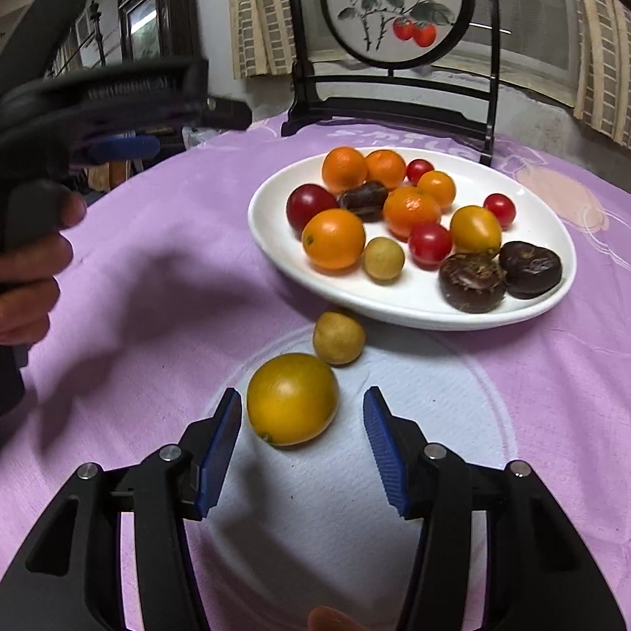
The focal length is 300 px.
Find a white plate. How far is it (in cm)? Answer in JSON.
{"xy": [406, 295], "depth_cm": 17.0}
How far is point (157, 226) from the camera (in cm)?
27.1
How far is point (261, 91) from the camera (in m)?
1.088
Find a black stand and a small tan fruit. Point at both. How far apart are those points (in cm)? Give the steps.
Black stand: at (387, 103), depth: about 39.8 cm
Small tan fruit: at (339, 338), depth: about 14.1 cm
Difference in the image plane: about 39.4 cm
Depth difference = 39.8 - 14.1 = 25.7 cm
Distance = sqrt(difference in the image plane^2 + depth difference^2) = sqrt(39.4^2 + 25.7^2) = 47.0 cm
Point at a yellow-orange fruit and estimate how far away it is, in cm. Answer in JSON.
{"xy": [293, 399], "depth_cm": 11.0}
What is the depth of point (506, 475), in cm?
6.1
